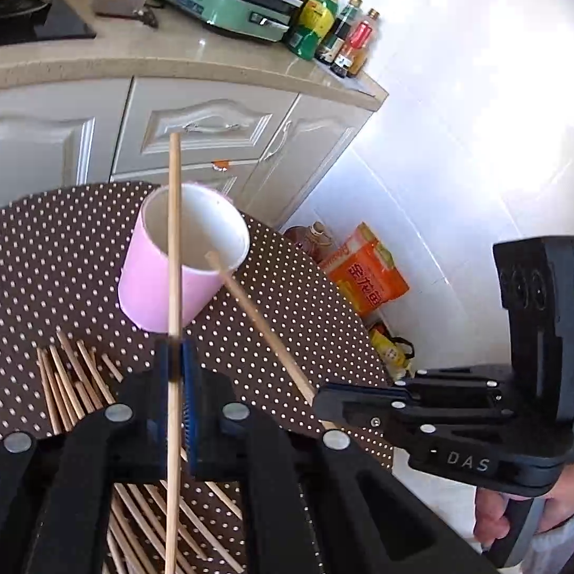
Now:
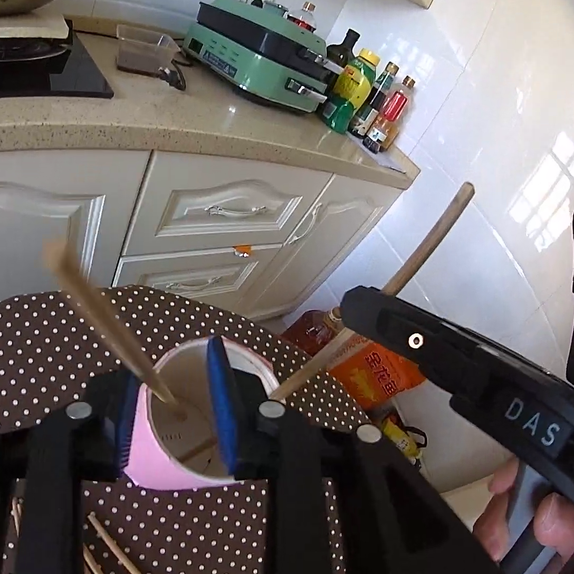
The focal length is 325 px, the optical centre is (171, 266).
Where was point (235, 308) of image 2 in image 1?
hidden
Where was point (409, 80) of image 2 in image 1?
[374, 12]
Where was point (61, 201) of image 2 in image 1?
[57, 127]
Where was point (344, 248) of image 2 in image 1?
[320, 166]
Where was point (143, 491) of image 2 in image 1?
[145, 335]
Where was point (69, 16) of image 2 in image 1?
out of view
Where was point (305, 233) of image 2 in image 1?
[279, 149]
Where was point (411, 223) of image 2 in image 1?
[383, 142]
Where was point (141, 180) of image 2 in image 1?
[124, 103]
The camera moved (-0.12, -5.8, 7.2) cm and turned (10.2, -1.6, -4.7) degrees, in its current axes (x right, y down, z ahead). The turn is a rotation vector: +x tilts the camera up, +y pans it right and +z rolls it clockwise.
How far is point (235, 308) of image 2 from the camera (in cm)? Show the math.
Same point in image 1: hidden, so can't triangulate
Estimated depth ≈ 94.9 cm
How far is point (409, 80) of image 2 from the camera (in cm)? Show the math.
Same point in image 1: (374, 12)
Lens distortion: too large to triangulate
Estimated depth ≈ 60.5 cm
